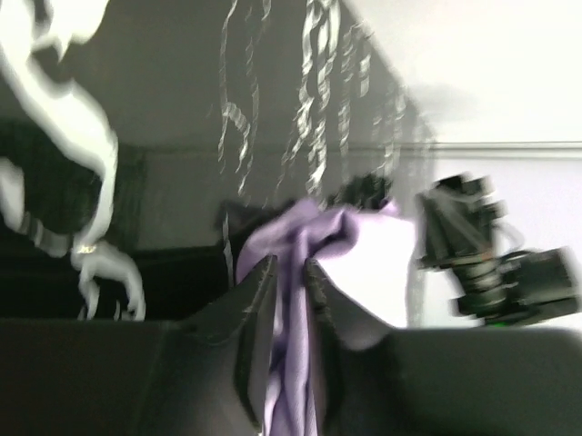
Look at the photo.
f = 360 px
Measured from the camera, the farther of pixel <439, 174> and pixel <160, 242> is pixel <439, 174>.
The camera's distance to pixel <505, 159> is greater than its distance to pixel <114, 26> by 62.3 centimetres.
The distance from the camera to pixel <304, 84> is 17.1 centimetres.
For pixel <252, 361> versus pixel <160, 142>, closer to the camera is pixel <252, 361>.
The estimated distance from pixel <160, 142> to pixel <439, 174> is 75.7 centimetres.
